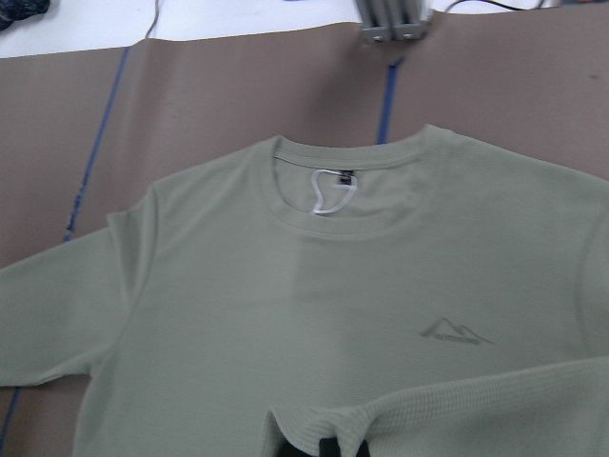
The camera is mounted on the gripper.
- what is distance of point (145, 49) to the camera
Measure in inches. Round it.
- 25 inches
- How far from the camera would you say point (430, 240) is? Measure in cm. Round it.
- 41 centimetres
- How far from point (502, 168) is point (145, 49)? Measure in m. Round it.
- 0.51 metres
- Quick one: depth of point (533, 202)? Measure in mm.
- 385 millimetres
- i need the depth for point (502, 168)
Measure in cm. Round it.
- 40 centimetres
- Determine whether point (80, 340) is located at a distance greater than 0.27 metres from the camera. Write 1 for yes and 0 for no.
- 1
